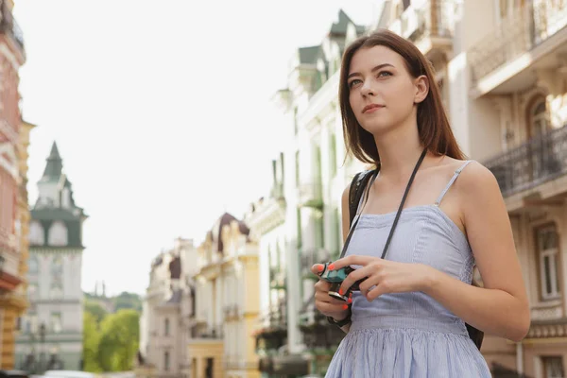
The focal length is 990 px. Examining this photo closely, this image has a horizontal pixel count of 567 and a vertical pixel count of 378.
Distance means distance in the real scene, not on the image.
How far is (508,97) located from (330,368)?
66.1 feet

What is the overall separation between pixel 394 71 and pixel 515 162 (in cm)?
1803

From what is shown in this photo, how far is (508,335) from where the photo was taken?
104 inches

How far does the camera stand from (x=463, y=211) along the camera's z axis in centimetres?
267

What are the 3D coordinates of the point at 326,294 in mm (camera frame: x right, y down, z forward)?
(115, 282, 2643)

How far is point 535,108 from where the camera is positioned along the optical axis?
21.5m

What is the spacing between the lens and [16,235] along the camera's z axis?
33938mm

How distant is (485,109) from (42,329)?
61064 mm

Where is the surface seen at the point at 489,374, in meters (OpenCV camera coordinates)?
(0.55, 0.49, 2.62)

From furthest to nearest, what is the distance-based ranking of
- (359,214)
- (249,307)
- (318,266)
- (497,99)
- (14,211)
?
(249,307), (14,211), (497,99), (359,214), (318,266)

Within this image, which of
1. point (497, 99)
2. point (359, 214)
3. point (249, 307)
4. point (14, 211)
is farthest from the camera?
point (249, 307)

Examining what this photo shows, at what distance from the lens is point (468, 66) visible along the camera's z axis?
22672 mm

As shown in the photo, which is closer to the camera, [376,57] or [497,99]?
[376,57]

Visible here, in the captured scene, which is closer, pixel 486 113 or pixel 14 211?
pixel 486 113

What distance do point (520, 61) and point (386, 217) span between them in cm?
1811

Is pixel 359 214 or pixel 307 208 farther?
pixel 307 208

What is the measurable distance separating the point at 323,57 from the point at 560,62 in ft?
67.7

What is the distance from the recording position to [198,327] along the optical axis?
3000 inches

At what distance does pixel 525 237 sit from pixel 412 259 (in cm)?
1917

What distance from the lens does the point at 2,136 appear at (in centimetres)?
3136

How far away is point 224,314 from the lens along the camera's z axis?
64688 mm

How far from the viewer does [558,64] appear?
1966cm

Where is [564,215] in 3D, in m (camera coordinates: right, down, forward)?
(5.57, 0.53, 19.58)
